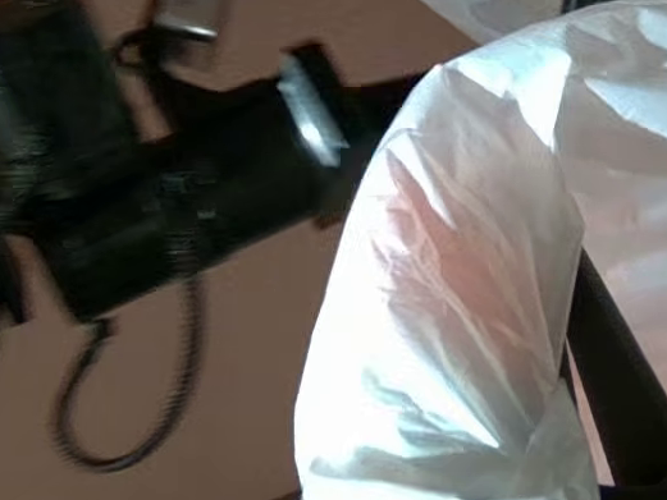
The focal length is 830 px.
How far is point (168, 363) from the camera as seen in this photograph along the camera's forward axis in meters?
0.697

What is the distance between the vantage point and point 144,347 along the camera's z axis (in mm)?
683

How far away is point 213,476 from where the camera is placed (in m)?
0.737

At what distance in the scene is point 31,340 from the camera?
2.114 ft

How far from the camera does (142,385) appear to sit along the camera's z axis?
2.258 ft

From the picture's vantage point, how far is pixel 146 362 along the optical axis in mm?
687

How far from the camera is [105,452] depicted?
0.686 meters

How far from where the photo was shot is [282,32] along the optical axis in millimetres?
684
